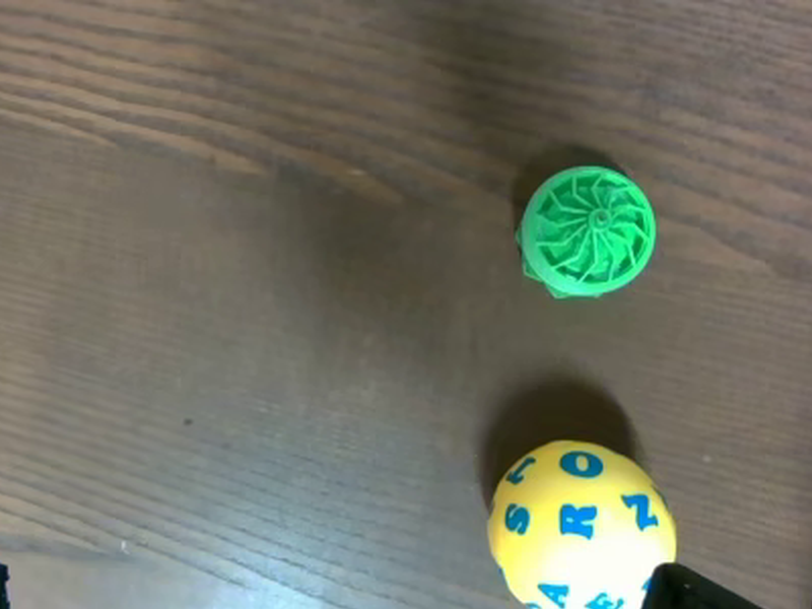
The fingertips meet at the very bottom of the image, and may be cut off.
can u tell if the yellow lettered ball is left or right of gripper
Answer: right
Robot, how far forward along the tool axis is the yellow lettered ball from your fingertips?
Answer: 10.2 centimetres
